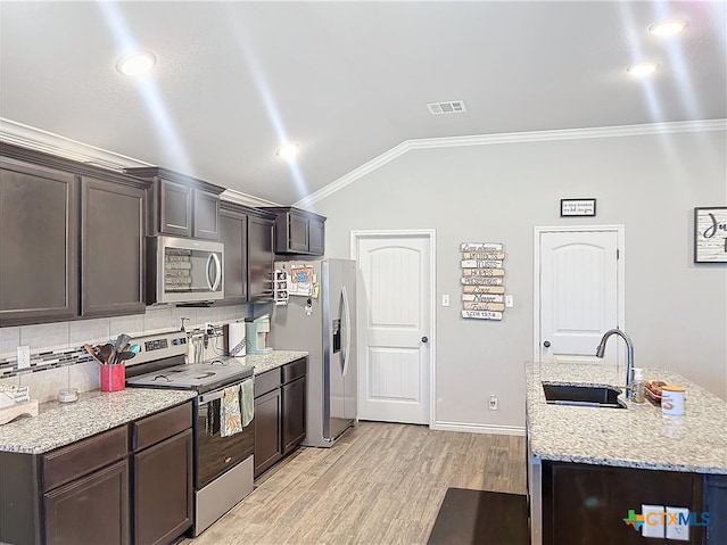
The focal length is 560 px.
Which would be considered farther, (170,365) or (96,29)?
(170,365)

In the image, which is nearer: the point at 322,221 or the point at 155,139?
the point at 155,139

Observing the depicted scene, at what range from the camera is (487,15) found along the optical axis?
291 cm

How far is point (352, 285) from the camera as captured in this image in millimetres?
5387

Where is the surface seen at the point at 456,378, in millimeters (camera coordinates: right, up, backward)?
(892, -1013, -5380)

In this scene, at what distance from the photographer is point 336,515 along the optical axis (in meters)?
3.54

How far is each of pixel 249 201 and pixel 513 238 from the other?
2.47m

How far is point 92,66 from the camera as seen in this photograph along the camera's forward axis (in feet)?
8.57

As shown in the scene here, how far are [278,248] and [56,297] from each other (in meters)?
2.51

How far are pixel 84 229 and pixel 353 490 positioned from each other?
2.47 metres

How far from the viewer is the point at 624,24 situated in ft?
9.82

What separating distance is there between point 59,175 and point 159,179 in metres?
0.71

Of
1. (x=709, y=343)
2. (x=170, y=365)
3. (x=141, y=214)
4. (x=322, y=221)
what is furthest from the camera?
(x=322, y=221)

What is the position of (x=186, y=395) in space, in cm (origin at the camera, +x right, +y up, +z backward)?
(-100, -69, -316)

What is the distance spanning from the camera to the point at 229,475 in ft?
11.7

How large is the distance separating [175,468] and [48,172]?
1.65m

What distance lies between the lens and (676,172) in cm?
487

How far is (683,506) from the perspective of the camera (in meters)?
2.03

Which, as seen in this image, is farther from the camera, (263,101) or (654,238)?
(654,238)

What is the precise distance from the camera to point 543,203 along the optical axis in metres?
5.18

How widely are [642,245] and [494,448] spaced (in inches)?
86.8

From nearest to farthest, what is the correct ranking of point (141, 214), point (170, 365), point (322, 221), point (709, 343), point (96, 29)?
1. point (96, 29)
2. point (141, 214)
3. point (170, 365)
4. point (709, 343)
5. point (322, 221)

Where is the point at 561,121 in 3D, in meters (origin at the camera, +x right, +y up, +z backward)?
(1.68, 1.29, -4.79)
